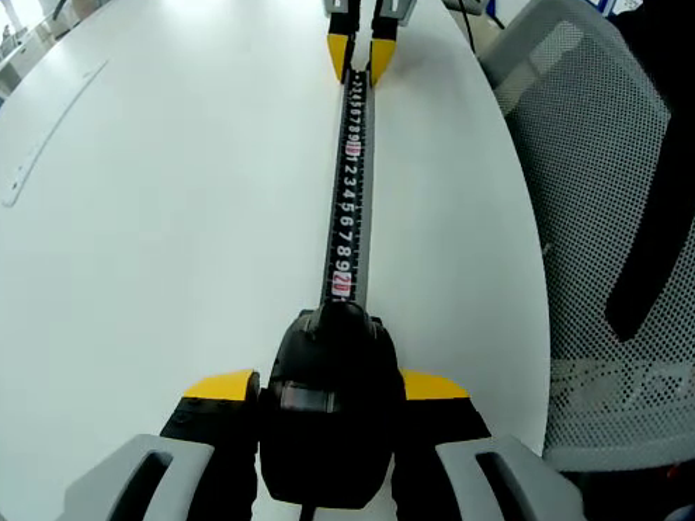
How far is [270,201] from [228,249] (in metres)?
0.046

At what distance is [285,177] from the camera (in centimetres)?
21.4

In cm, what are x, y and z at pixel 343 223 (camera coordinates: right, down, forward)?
(-0.3, -2.4, 19.8)

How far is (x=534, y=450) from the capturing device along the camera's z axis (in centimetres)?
15.0

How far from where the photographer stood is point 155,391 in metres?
0.154

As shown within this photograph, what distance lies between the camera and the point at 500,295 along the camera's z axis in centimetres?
18.9

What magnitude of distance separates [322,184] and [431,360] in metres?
0.143

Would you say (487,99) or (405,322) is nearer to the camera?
(405,322)

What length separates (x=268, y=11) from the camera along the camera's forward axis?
1.083ft

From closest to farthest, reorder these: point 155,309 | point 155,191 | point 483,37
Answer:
1. point 155,309
2. point 155,191
3. point 483,37

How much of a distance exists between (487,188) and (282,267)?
0.559 feet

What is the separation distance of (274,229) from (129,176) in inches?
6.28

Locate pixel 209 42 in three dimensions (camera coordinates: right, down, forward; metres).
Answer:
(-0.189, -0.296, 0.295)

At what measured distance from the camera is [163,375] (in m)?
0.158

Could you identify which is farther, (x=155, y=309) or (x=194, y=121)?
(x=194, y=121)

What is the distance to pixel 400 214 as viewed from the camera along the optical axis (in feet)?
0.677

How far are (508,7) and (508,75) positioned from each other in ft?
8.580

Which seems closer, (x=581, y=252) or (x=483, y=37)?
(x=581, y=252)

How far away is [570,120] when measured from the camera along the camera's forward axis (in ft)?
0.712

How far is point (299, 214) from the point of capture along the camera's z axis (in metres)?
0.203

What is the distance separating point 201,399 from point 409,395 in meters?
0.071

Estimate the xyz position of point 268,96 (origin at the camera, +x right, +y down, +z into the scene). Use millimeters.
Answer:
(-75, -157, 247)

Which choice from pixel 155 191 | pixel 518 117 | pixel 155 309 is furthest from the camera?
pixel 518 117
